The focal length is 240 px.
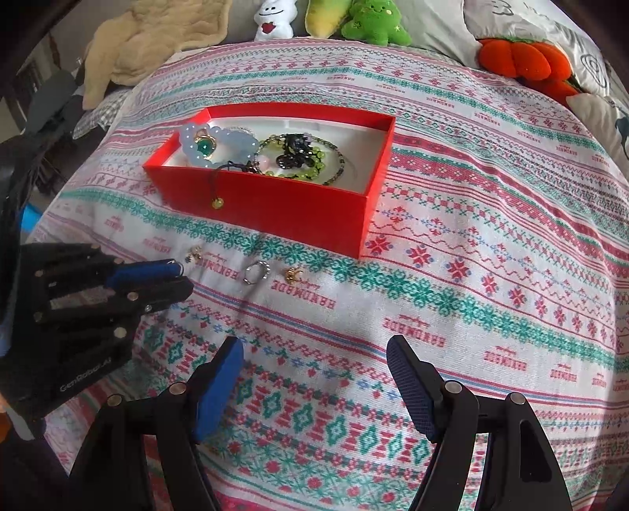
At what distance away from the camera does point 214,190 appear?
0.467 feet

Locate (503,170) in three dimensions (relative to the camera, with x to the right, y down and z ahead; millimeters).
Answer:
(193, -109, 175)

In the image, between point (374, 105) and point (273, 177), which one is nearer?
point (273, 177)

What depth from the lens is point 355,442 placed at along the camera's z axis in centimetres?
10.2

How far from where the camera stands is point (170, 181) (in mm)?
150

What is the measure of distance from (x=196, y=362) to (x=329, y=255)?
0.11m

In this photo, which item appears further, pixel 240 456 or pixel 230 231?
pixel 230 231

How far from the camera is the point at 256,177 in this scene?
0.387 feet

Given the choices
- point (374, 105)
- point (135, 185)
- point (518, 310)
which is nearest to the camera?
point (518, 310)

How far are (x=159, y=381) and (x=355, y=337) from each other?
0.13 m

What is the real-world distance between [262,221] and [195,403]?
0.399ft

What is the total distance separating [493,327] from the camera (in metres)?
0.12

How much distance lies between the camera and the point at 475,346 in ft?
0.40

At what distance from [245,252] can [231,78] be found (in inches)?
14.67

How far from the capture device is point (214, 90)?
263mm

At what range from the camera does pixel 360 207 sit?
11.2 centimetres

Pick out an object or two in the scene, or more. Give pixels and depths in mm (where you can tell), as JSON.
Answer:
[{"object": "gold stud", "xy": [291, 276], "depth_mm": 152}, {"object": "silver ring", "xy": [255, 272]}, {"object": "beige blanket", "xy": [158, 43]}, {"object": "bedspread", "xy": [491, 276], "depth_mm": 138}, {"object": "red open box", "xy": [298, 209], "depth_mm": 131}, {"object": "orange plush", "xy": [523, 59]}]

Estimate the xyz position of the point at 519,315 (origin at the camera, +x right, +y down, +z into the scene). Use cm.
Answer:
(14.4, 2.7, 12.5)
